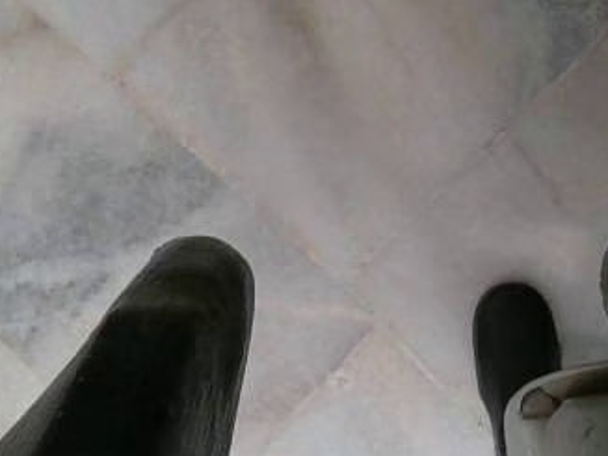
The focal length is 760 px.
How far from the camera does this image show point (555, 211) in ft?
1.994

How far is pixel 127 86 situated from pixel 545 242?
379mm

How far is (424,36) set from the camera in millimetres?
622

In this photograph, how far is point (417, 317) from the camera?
2.068 ft

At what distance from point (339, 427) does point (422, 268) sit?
0.154 metres

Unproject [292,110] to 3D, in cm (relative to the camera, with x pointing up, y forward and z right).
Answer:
(9.8, 64.3, -0.8)

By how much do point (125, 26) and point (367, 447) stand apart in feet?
1.362

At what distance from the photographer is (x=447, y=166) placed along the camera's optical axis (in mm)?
622

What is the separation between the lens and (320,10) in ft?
2.087

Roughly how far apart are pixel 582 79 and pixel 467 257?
17.5cm

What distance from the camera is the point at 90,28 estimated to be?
0.670 metres

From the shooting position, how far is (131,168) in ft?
2.196

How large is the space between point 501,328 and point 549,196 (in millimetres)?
117

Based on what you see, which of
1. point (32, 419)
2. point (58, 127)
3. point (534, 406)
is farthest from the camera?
point (58, 127)

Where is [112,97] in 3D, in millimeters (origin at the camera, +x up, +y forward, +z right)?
(111, 670, -163)

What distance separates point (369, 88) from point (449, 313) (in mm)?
200

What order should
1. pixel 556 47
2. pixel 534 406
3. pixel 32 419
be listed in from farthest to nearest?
pixel 556 47 > pixel 534 406 > pixel 32 419

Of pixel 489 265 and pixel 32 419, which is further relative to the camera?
pixel 489 265

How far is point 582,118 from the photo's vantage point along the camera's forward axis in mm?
601

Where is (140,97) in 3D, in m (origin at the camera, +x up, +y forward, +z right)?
(0.111, 0.665, -0.138)

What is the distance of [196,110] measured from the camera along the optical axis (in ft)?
2.156

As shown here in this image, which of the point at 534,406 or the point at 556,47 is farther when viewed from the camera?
the point at 556,47

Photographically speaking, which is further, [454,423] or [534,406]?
[454,423]
